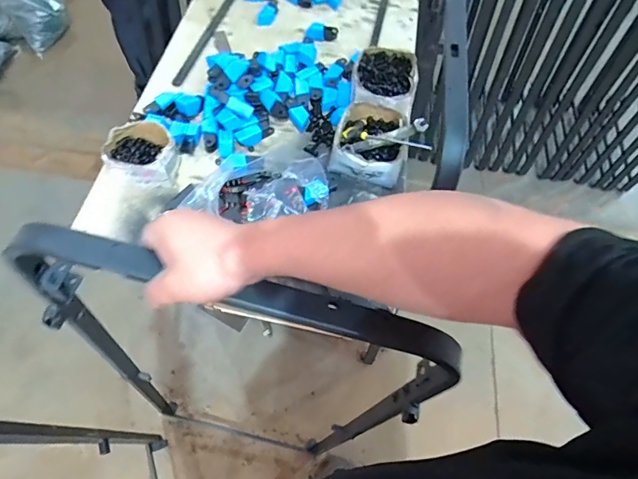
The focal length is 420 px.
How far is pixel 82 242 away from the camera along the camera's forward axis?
15.42 inches

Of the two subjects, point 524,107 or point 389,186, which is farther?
point 524,107

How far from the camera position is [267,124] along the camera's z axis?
95.3 centimetres

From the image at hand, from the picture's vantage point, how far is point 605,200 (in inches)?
77.36

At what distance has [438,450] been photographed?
1.193 metres

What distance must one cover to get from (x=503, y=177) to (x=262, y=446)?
156.1 cm

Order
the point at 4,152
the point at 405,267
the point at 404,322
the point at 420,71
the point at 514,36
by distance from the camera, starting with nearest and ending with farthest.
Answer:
1. the point at 405,267
2. the point at 404,322
3. the point at 420,71
4. the point at 4,152
5. the point at 514,36

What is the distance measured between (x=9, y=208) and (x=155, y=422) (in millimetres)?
1149

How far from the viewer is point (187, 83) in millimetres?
1015

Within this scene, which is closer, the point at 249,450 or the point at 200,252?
the point at 200,252

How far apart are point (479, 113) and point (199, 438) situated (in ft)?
7.198

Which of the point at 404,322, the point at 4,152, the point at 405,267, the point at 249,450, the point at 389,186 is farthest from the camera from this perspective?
the point at 4,152

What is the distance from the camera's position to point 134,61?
190.9 cm

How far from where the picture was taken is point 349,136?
90.8cm

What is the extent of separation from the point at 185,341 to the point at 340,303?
3.842 feet

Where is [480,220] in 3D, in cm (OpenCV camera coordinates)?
(11.8, -1.4, 30.6)

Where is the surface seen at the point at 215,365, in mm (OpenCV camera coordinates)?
(-349, 427, 1420)

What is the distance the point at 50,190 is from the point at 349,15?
142.9cm

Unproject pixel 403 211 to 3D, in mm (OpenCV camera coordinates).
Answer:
(66, -22, 326)

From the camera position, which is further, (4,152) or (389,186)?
(4,152)

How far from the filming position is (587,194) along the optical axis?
6.614ft

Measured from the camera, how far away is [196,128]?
910 mm

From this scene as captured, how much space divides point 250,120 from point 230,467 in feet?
3.377
